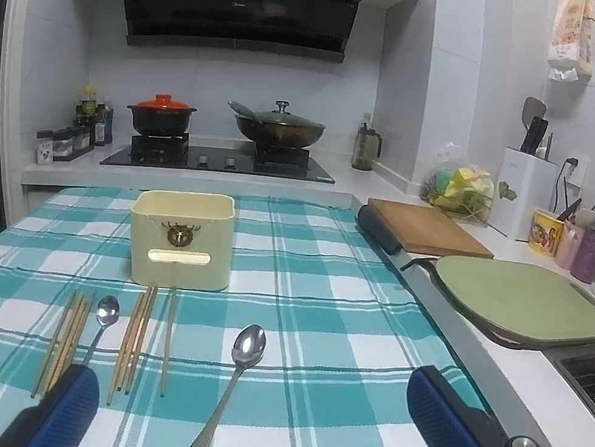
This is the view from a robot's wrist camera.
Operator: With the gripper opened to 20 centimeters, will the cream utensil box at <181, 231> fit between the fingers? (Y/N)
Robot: Y
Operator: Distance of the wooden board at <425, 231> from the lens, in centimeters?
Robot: Close to 74.3 centimeters.
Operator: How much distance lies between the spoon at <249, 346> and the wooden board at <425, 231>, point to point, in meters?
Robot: Around 0.502 meters, point to point.
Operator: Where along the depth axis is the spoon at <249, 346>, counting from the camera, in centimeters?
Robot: It's about 45.4 centimeters away.
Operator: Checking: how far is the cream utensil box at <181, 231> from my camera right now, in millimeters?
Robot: About 547 millimeters.
